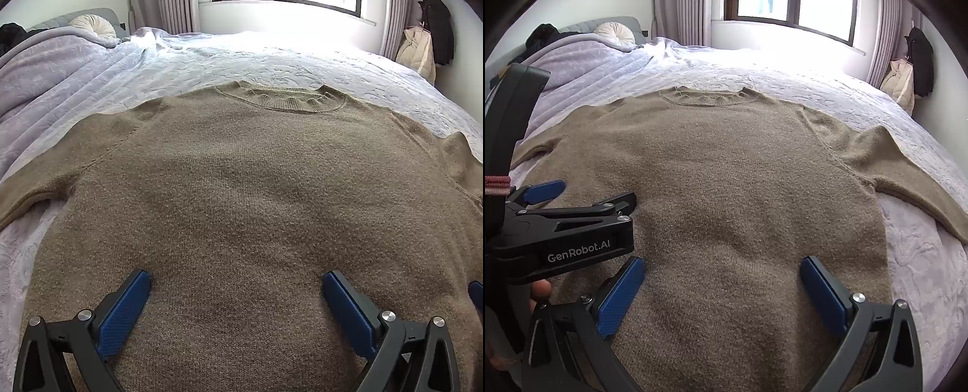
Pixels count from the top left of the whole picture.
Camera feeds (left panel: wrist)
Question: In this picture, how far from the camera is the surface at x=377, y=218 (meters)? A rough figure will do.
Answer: about 0.11 m

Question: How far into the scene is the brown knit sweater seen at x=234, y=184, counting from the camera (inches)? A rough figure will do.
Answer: about 5 in

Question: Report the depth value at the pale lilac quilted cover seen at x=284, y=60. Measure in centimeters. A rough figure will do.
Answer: about 42 cm

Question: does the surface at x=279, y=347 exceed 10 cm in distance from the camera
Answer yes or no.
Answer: no

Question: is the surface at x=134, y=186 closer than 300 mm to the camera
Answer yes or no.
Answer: yes

